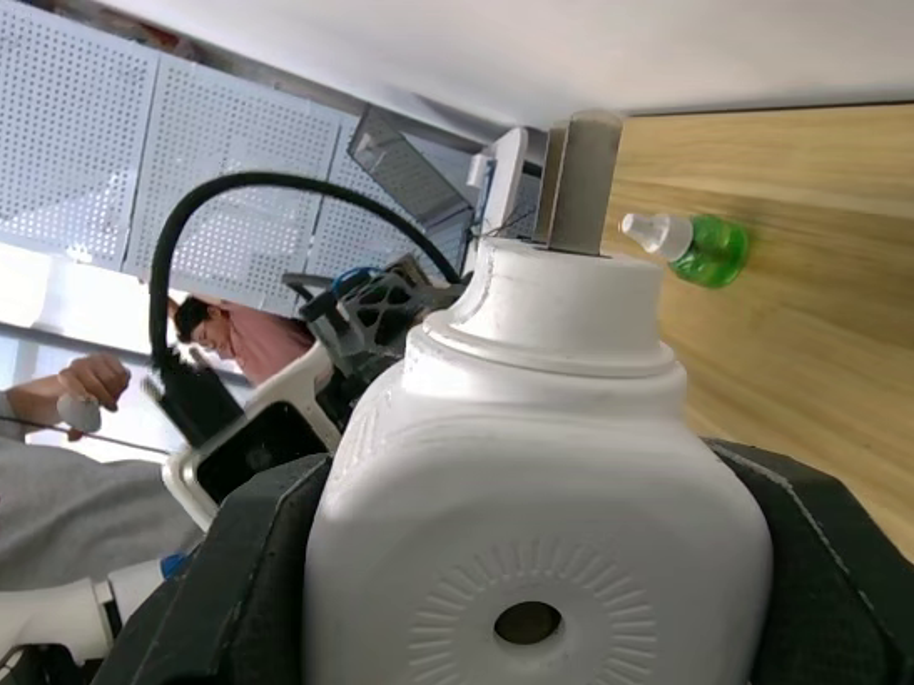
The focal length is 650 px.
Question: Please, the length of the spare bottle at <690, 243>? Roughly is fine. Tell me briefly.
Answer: Around 0.08 meters, longest side.

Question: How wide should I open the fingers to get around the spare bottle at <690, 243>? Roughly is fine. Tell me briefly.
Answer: roughly 0.04 meters

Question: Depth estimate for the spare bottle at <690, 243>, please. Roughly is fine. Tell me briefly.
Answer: Around 0.42 meters.

